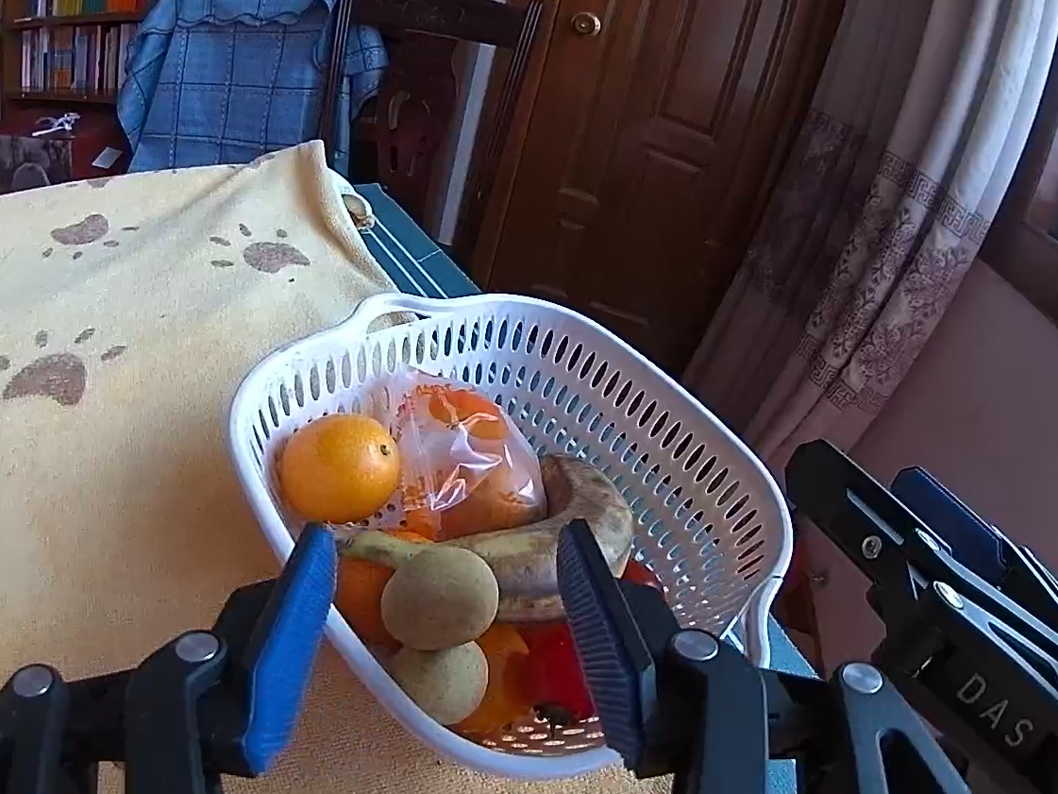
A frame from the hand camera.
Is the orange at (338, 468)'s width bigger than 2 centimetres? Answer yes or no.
yes
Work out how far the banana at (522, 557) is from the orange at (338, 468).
6.2 centimetres
